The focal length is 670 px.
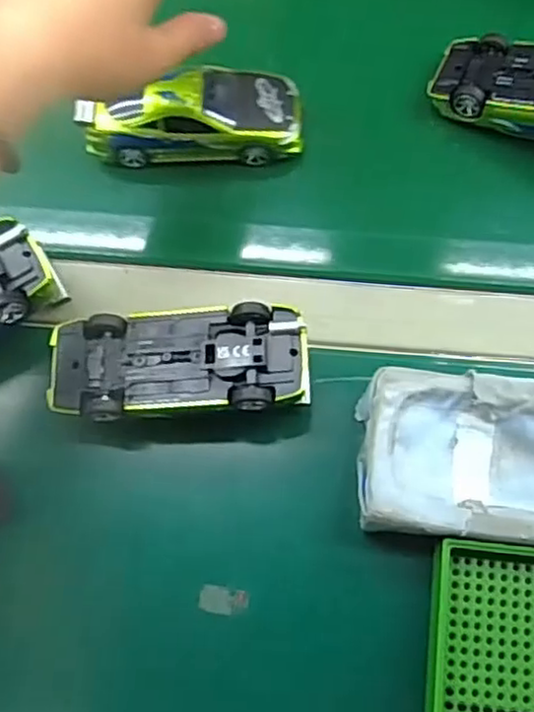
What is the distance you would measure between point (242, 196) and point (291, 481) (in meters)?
0.25

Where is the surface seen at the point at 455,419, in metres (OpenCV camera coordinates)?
(0.097, 0.033, 0.341)

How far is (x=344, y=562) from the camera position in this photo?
34.7 centimetres

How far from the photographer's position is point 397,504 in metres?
0.32

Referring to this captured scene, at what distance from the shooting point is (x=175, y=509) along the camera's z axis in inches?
15.06

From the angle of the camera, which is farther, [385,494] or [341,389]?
[341,389]

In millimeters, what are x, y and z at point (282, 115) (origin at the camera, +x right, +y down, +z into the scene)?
(10, -145, 415)

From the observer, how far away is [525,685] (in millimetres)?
305

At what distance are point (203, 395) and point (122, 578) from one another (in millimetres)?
118

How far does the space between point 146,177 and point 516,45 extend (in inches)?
9.71

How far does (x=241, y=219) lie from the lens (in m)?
0.54

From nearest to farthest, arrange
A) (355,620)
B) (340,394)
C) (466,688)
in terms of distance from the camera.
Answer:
(466,688), (355,620), (340,394)

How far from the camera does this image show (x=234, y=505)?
376 millimetres

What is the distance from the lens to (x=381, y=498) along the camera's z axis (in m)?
0.32

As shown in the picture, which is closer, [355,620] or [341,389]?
[355,620]

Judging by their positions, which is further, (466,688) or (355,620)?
(355,620)

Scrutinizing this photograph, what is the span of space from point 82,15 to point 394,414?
22.2 cm

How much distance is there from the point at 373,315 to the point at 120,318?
0.14m

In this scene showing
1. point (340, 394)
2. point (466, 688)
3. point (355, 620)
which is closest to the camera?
point (466, 688)

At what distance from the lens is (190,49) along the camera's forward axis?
33.6 cm

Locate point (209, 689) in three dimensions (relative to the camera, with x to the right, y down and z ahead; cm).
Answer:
(-3.0, 17.2, 34.3)

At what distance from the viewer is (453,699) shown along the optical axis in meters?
0.31

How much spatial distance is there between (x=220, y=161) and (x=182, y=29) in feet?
0.33
